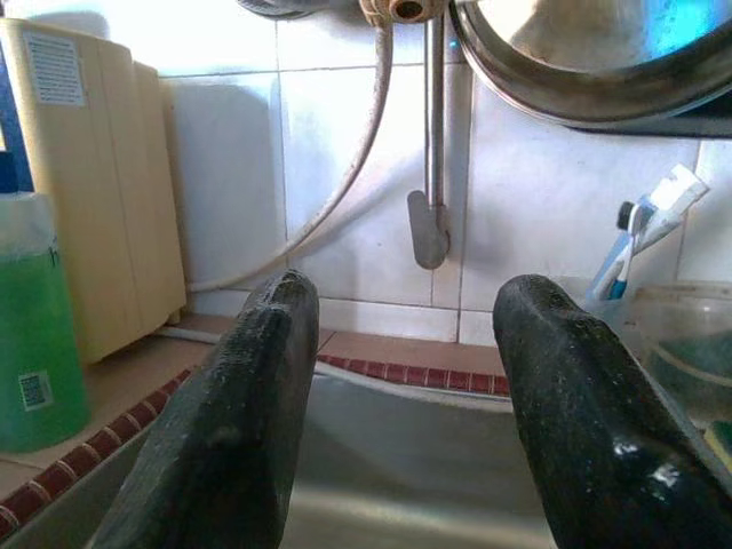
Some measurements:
Operator: If I'm looking through this camera, how far away is the surface at (652,104)? (Unit: centimetres) Roughly is fine. Return JSON.
Robot: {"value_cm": 34}
Operator: If I'm looking through this camera, how far away is the surface at (526,82)? (Unit: centimetres) Roughly is fine. Return JSON.
Robot: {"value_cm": 37}
Operator: If I'm looking through this camera, how far away is the surface at (725,143)? (Unit: centimetres) Roughly is fine. Return JSON.
Robot: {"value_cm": 38}
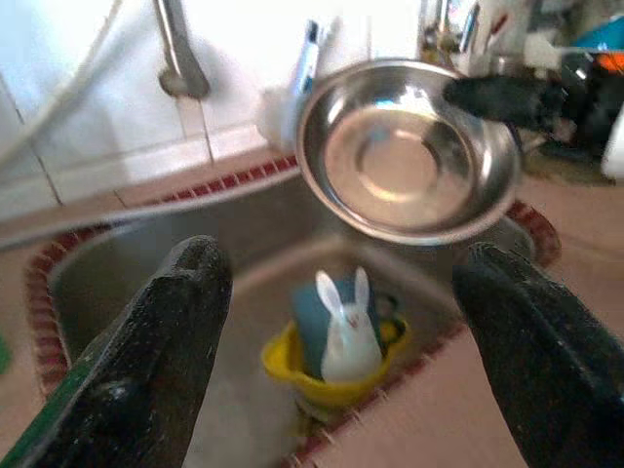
Operator: If I'm looking through this camera, how far away is the surface at (487,83)? (Unit: centimetres) Roughly is fine. Return JSON.
Robot: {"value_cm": 25}
Operator: If I'm looking through this camera, how far away is the surface at (398,146)? (Unit: centimetres) Roughly is fine. Return JSON.
Robot: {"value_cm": 29}
Operator: If I'm looking through this camera, how far away is the surface at (533,245)? (Unit: centimetres) Roughly is fine. Return JSON.
Robot: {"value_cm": 35}
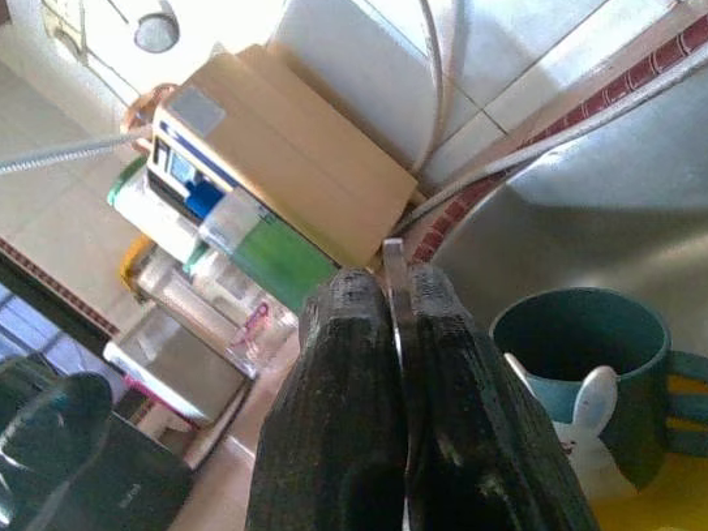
Operator: If I'm looking through this camera, how far away is the surface at (528,17)? (Unit: centimetres) Roughly is fine. Return JSON.
Robot: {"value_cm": 44}
Operator: If I'm looking through this camera, how far away is the surface at (706,345)? (Unit: centimetres) Roughly is fine. Return JSON.
Robot: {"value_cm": 35}
Operator: If I'm looking through this camera, how far away is the surface at (604,50)? (Unit: centimetres) Roughly is fine. Return JSON.
Robot: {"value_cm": 42}
